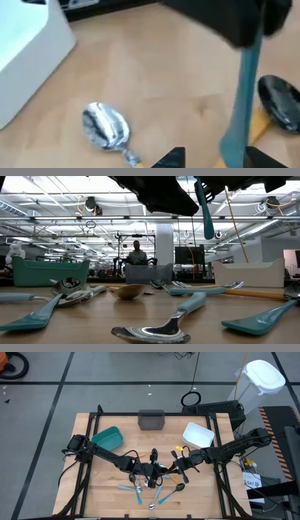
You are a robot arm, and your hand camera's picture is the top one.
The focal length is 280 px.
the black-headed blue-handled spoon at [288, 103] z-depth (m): 0.252
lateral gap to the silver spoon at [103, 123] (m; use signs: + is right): -0.096
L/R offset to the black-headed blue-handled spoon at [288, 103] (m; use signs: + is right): 0.082
